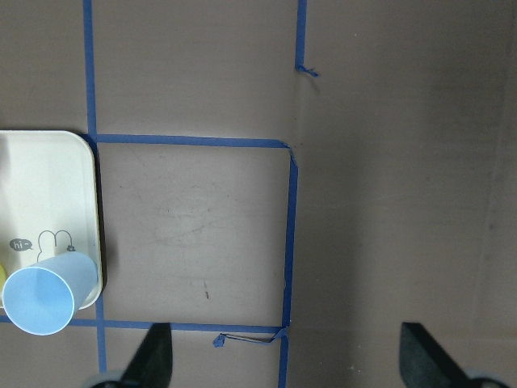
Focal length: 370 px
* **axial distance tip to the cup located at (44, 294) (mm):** 269
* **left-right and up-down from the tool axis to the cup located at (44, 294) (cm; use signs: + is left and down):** +26.9, +9.0
